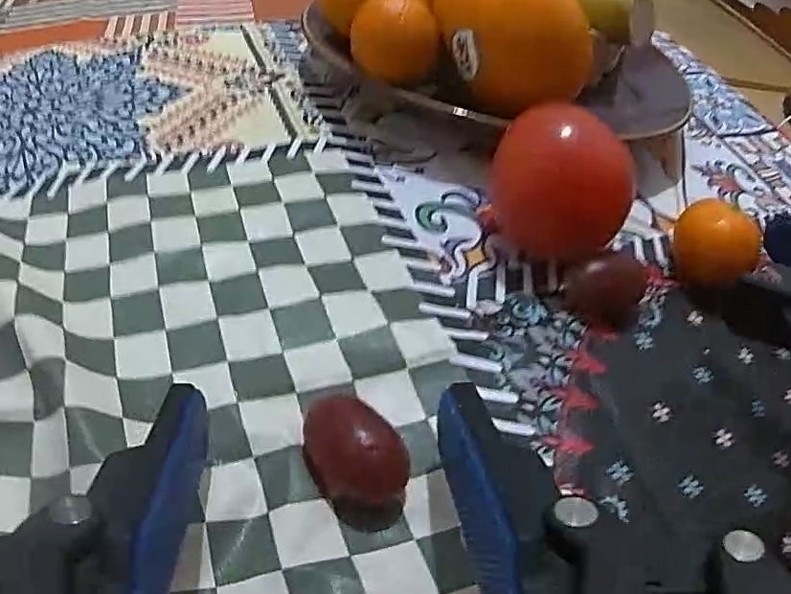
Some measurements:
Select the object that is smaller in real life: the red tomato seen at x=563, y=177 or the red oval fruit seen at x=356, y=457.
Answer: The red oval fruit.
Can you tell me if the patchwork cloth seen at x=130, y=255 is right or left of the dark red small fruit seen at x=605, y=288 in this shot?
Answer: Left.
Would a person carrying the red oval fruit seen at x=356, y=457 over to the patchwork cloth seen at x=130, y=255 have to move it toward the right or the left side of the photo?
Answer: Left.
